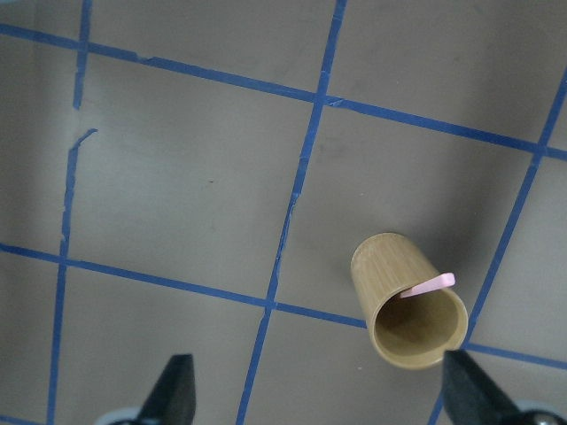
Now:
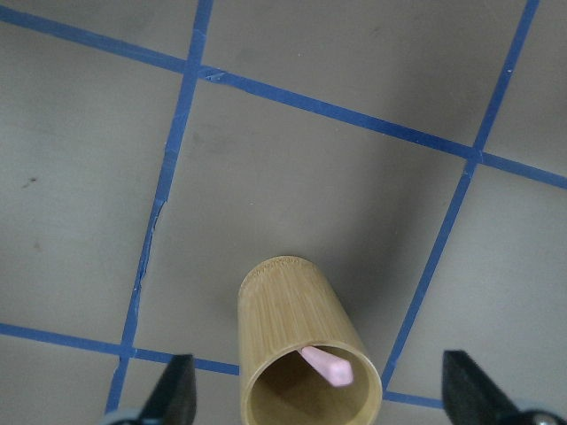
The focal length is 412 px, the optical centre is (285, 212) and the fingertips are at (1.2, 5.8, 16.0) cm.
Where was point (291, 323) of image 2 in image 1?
[402, 273]
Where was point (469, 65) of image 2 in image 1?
[532, 79]
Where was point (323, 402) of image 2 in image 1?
[423, 334]
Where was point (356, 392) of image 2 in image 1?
[448, 324]
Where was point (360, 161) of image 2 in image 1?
[445, 158]
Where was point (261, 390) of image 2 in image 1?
[379, 324]
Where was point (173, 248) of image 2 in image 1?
[304, 228]
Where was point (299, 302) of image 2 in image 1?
[404, 261]
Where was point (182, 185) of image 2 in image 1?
[312, 182]
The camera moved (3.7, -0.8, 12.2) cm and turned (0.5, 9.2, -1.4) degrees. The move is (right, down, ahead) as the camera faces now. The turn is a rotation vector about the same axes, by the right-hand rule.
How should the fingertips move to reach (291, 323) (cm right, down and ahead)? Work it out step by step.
Match in image 1: (402, 273)
Lens distortion: small
With the camera's turn undone = (402, 273) rotated by (-0.5, -9.2, 1.4) degrees = (332, 277)
Shift in y = 277 - 323 = -46 px
Pixels from centre = 277 - 212 = 65 px
Depth = (focal length * move down - pixels from centre * move ahead) / shift = (412 * (-0.8) - 65 * 12.2) / (-46) = (-329.6 - 793) / (-46) = -1122.6 / (-46) = 24.4 cm
Right of the camera = (x - centre x) * depth / focal length = (291 - 285) * 24.4 / 412 = 0.4 cm
Down from the camera = (y - centre y) * depth / focal length = (323 - 212) * 24.4 / 412 = 6.6 cm
Offset = (right, down, depth) - fingertips = (0.4, 6.6, 24.4) - (1.2, 5.8, 16.0) = (-0.8, 0.8, 8.4) cm
Between the fingers? no
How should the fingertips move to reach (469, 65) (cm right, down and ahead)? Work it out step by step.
Match in image 1: (532, 79)
Lens distortion: small
With the camera's turn undone = (532, 79) rotated by (-0.5, -9.2, 1.4) degrees = (452, 98)
Shift in y = 98 - 65 = 33 px
Pixels from centre = 98 - 212 = -114 px
Depth = (focal length * move down - pixels from centre * move ahead) / shift = (412 * (-0.8) - (-114) * 12.2) / 33 = (-329.6 - (-1390.8)) / 33 = 1061.2 / 33 = 32.2 cm
Right of the camera = (x - centre x) * depth / focal length = (469 - 285) * 32.2 / 412 = 14.4 cm
Down from the camera = (y - centre y) * depth / focal length = (65 - 212) * 32.2 / 412 = -11.5 cm
Offset = (right, down, depth) - fingertips = (14.4, -11.5, 32.2) - (1.2, 5.8, 16.0) = (13.2, -17.3, 16.2) cm
Between the fingers? no
